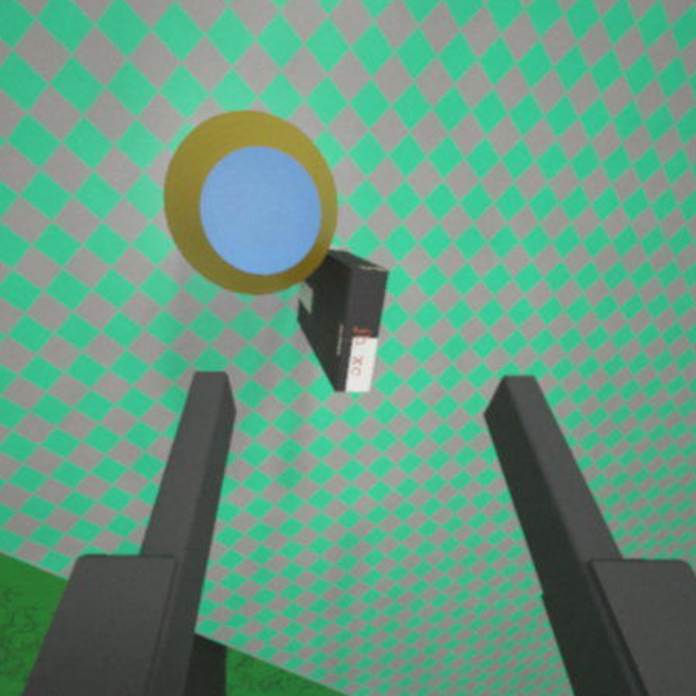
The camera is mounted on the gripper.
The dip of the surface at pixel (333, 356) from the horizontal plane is 88°.
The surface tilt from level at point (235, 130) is 57°.
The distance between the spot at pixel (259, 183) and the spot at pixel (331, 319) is 2.8 in.
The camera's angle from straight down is 25°.
